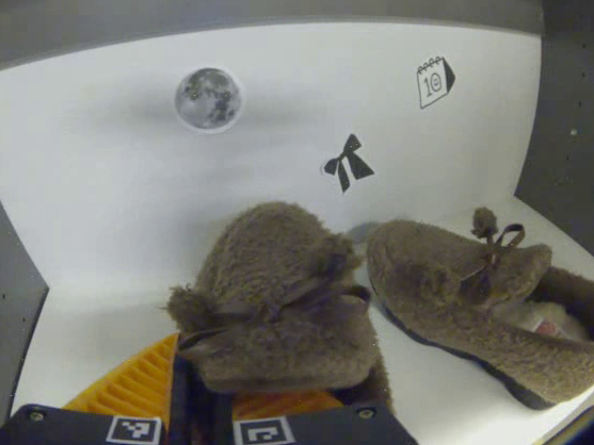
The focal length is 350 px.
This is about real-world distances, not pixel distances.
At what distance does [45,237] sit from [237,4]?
0.749ft

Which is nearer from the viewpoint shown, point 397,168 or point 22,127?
point 22,127

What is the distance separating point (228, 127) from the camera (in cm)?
20.0

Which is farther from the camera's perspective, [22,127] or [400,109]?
[400,109]

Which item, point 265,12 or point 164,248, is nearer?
point 265,12

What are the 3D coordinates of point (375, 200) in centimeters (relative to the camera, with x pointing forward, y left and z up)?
(28.1, -6.7, 1.8)

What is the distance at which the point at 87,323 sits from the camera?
0.728 feet

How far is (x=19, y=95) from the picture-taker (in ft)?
0.45

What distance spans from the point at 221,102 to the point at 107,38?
0.08 metres

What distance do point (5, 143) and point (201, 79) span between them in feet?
0.45

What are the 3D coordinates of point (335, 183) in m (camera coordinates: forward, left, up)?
(0.255, -0.029, 0.032)

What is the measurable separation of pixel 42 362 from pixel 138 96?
231 millimetres

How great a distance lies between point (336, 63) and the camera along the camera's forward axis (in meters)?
0.20

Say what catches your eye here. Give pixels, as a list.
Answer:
- white shelf (93, 331)
- brown fuzzy shoe (277, 299)

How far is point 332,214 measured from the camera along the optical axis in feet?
0.89

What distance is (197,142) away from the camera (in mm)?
198

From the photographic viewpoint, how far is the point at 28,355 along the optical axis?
7.19 inches

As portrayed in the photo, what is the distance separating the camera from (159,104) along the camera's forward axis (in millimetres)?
175
